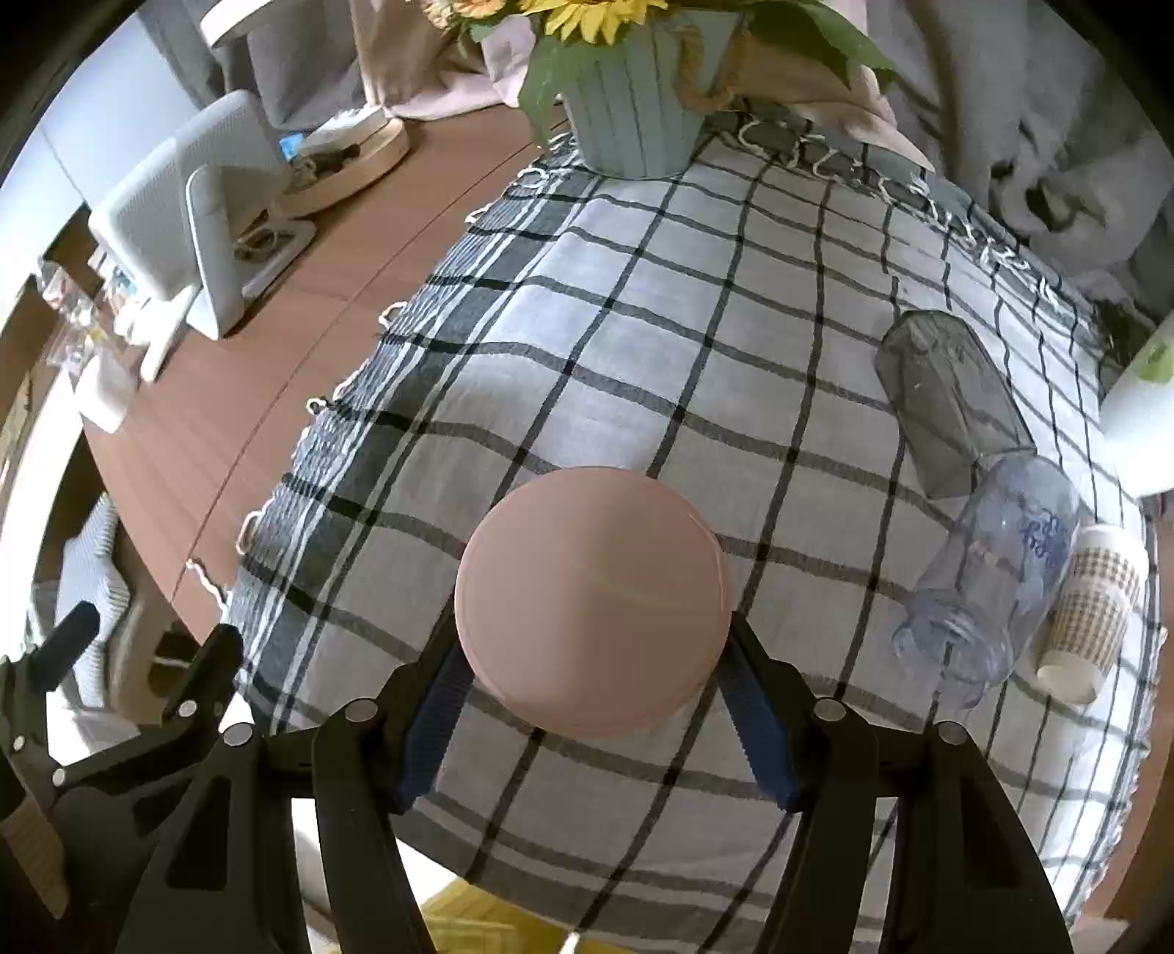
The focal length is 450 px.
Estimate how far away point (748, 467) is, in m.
0.208
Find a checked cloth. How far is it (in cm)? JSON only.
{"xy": [660, 307], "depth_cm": 24.2}
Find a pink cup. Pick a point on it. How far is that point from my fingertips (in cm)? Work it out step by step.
Where the fingertips would meet: at (596, 629), depth: about 12.9 cm
Pink cup: at (593, 599), depth: about 8.9 cm
Ahead = object depth - fingertip depth = 8.9 - 12.9 = -4.0 cm
Right of the fingertips: about -0.1 cm
Down from the fingertips: about -1.8 cm
Total distance = sqrt(ahead^2 + right^2 + down^2) = sqrt((-4.0)^2 + (-0.1)^2 + (-1.8)^2) = 4.4 cm
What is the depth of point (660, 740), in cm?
16.9
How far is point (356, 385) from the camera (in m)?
0.238
